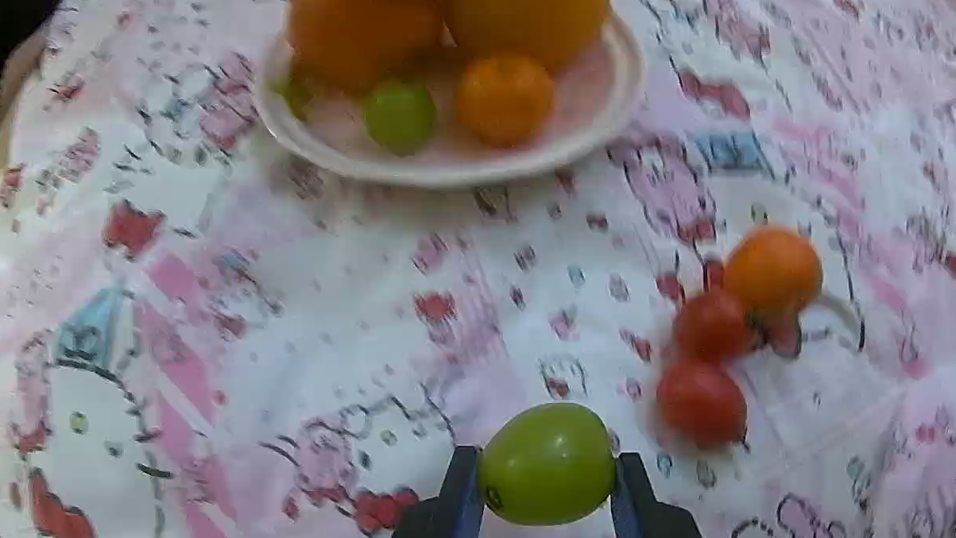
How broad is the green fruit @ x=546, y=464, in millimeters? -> 33mm wide.
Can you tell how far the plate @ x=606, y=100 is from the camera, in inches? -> About 8.5in.
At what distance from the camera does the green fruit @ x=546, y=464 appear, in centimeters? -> It's about 10.7cm away.
